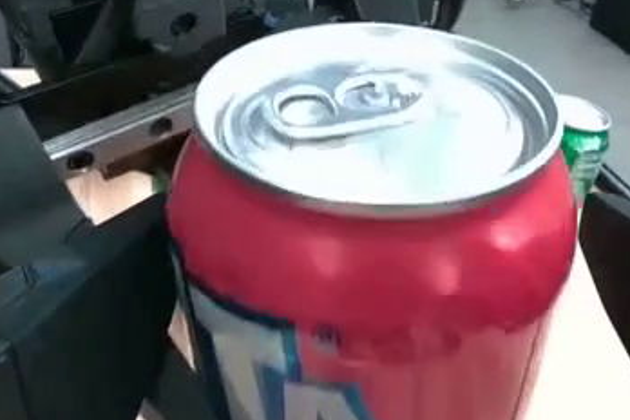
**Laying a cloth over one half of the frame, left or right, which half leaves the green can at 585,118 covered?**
Right.

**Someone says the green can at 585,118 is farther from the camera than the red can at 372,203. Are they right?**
Yes.

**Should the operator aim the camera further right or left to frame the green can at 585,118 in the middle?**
Right.

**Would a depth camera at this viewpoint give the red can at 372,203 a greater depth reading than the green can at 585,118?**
No.

